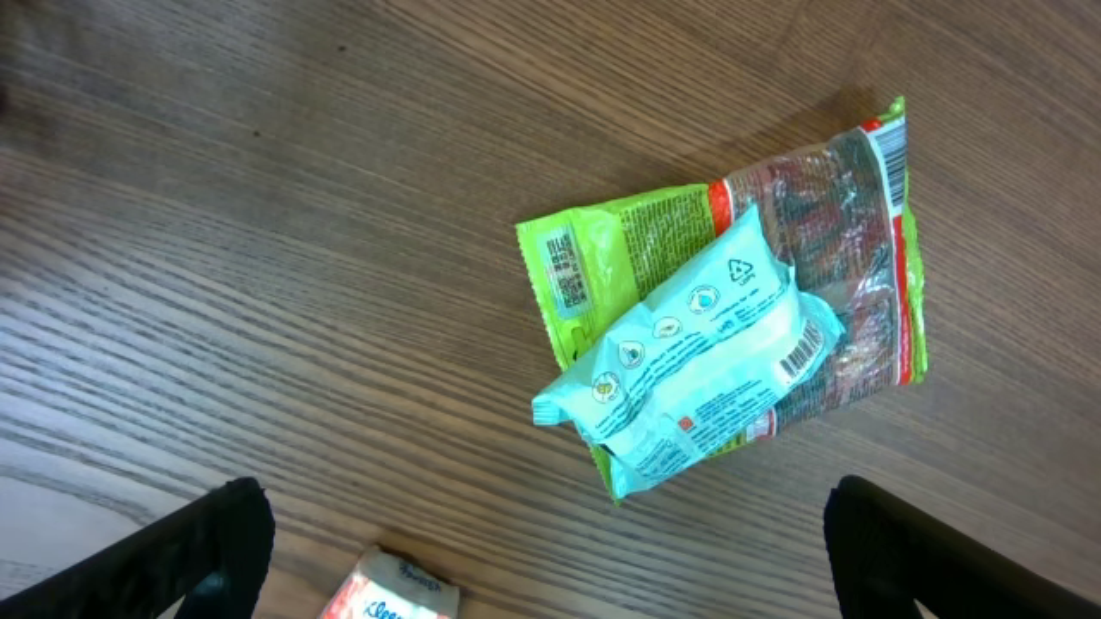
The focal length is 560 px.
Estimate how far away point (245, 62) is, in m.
0.20
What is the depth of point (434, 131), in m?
0.22
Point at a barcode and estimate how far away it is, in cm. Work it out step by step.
Pixel: (804, 353)
Edges: (787, 374), (818, 331)
Size in the image = √((818 − 787)² + (374 − 331)²) = 53 px
True size ≈ 2.3 cm
Depth = focal length × true size / size in the image = 560 × 2.3 / 53 = 24.3 cm
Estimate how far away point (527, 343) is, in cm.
25.4
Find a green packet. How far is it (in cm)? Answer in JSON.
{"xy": [828, 191], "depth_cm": 23.4}
